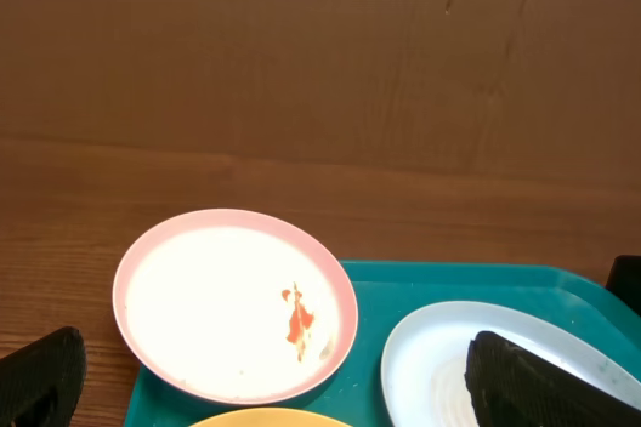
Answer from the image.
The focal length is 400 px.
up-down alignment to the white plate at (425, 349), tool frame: 15.2cm down
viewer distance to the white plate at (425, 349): 29.5cm
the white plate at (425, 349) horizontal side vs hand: right
